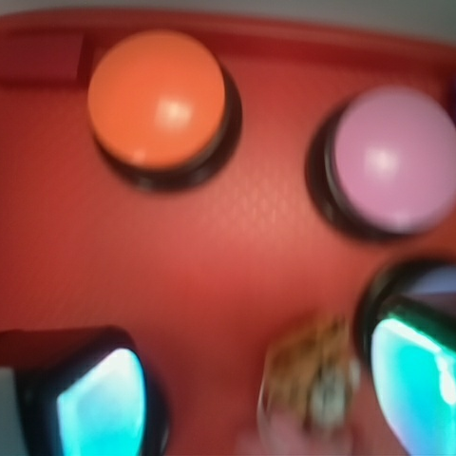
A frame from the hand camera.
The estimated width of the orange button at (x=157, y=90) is 67mm.
